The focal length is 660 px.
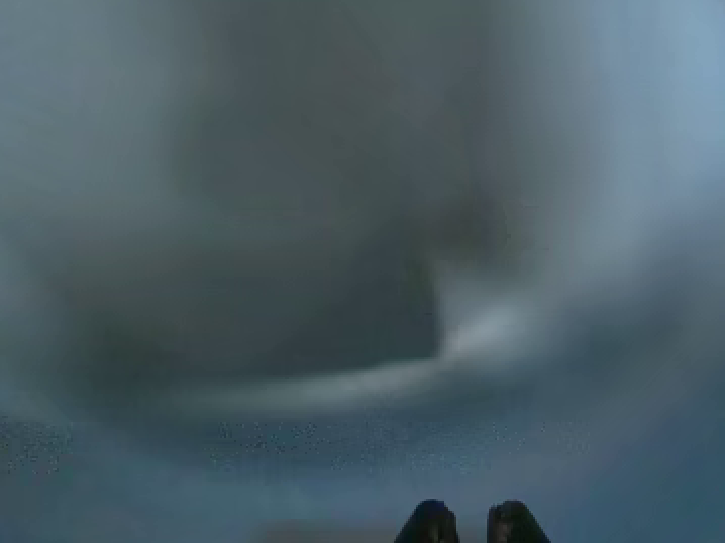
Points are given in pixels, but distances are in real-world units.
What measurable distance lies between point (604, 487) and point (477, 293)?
0.147 ft

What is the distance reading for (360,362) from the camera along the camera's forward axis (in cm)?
13.2

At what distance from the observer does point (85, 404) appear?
0.440ft

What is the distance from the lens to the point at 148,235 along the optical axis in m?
0.13

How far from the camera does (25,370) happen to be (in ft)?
0.43

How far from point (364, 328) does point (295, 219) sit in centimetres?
2.5

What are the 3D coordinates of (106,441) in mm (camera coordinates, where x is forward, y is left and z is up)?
(133, 49, -33)

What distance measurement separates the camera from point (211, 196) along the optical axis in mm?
132

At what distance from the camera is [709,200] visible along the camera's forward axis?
0.12m

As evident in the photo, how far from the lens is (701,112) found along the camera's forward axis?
0.406 feet

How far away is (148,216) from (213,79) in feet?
0.09

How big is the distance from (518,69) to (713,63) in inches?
1.53

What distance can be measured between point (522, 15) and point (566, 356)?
0.07 m

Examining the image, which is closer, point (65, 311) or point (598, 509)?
point (598, 509)

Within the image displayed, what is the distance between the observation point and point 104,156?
0.13 metres

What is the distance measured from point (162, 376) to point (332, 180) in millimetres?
50

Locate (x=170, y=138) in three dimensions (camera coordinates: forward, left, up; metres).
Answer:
(0.132, 0.035, 0.025)

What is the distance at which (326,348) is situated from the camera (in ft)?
0.43

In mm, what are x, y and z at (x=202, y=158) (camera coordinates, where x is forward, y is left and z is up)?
(132, 30, 21)
